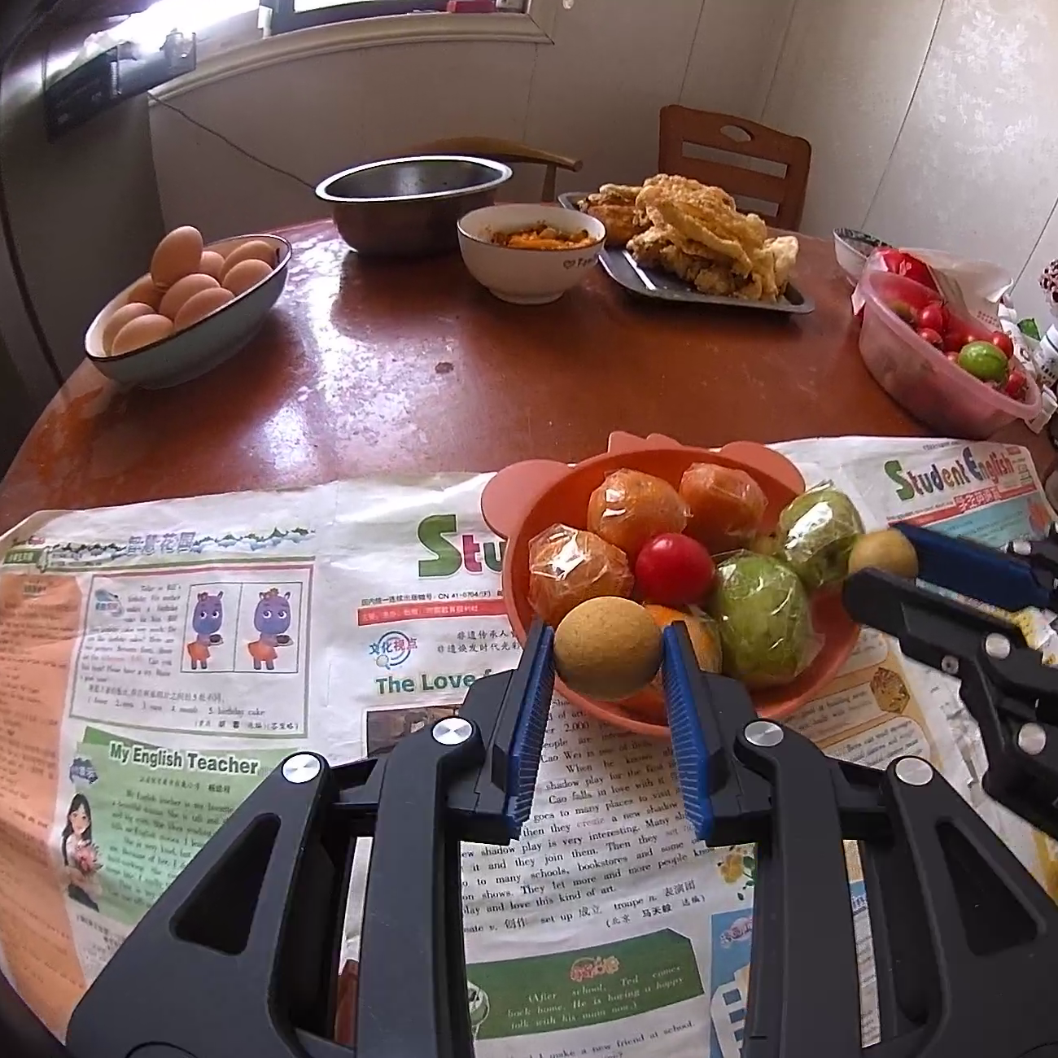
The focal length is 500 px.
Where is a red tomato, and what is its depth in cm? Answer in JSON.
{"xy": [673, 566], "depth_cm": 18.4}
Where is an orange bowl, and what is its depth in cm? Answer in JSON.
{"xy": [561, 493], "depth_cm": 21.5}
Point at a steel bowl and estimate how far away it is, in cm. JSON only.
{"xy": [411, 204], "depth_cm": 32.5}
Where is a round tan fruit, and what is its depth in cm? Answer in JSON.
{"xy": [608, 664], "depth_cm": 11.1}
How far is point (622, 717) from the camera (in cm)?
15.7
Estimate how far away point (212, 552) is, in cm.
18.4
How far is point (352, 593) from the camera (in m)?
0.190
